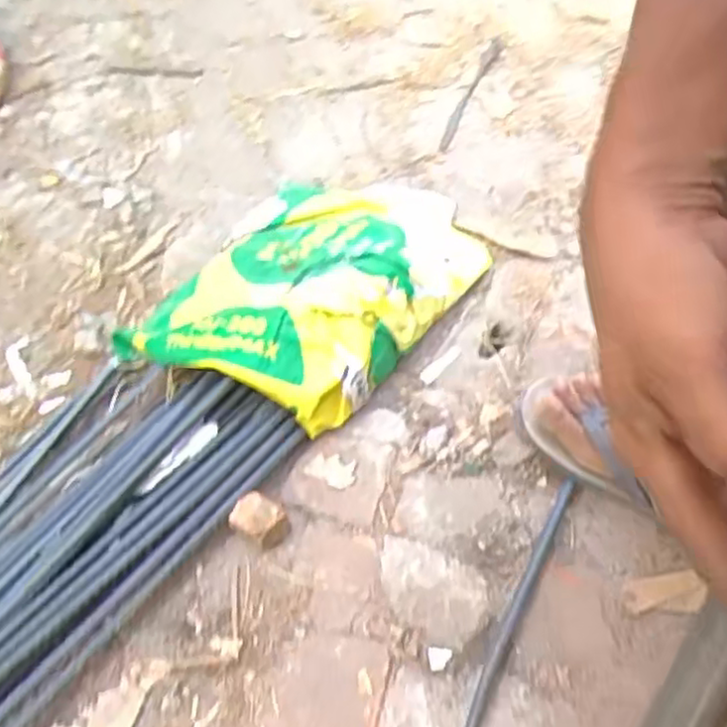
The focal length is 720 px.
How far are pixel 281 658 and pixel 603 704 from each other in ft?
0.885

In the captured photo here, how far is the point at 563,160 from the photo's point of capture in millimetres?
1060

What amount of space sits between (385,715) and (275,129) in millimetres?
839

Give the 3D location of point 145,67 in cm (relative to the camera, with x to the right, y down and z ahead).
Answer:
(-37.2, -50.4, 122.8)

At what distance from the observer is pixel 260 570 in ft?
2.223

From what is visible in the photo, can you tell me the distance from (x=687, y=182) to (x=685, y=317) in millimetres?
62

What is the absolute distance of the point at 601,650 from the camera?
2.033ft

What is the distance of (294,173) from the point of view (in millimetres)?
1050

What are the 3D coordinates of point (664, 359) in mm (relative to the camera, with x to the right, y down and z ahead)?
(102, -1, 244)

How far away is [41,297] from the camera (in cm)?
92.2

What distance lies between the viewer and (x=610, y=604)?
64.7cm

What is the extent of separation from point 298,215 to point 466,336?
0.274m

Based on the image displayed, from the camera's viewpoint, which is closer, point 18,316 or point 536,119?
point 18,316

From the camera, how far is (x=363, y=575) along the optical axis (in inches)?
26.25

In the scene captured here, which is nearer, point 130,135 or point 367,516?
point 367,516

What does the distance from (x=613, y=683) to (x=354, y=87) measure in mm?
974

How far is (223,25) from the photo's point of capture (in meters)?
1.334

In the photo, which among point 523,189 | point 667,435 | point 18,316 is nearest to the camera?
point 667,435

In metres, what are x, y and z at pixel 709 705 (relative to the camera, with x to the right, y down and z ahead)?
(0.135, 0.134, 0.281)

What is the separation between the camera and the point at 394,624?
2.082 feet

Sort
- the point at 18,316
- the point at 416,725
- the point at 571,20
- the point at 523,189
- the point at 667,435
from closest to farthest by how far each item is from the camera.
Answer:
the point at 667,435 < the point at 416,725 < the point at 18,316 < the point at 523,189 < the point at 571,20

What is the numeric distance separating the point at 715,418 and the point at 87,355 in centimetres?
77.3

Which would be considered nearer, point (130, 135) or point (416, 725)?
point (416, 725)
